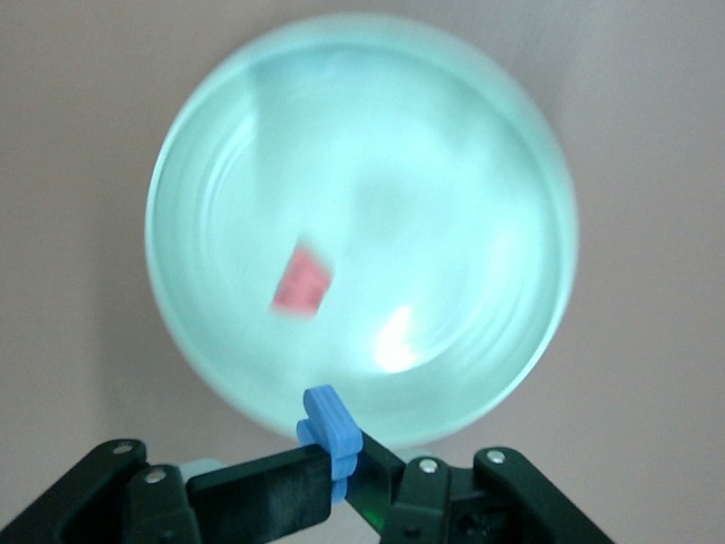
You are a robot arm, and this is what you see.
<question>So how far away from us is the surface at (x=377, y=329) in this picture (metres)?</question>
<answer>Approximately 0.237 metres.</answer>
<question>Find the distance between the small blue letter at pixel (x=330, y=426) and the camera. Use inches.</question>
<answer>Approximately 4.9 inches.</answer>
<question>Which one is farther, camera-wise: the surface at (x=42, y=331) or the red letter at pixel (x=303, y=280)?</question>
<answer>The surface at (x=42, y=331).</answer>
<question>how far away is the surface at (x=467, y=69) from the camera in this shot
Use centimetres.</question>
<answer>Approximately 17.2 centimetres.</answer>
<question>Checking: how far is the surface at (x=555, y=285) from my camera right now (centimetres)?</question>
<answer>Approximately 19.6 centimetres.</answer>
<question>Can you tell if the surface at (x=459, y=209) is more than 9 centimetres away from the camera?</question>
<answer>Yes.</answer>
